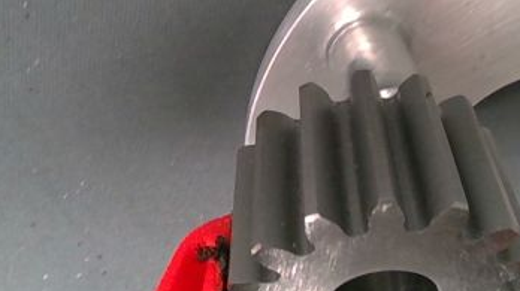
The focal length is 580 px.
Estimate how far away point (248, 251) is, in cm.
7.4
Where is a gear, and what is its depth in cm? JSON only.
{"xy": [383, 236], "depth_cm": 6.8}
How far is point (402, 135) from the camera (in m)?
0.077
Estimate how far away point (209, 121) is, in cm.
12.7
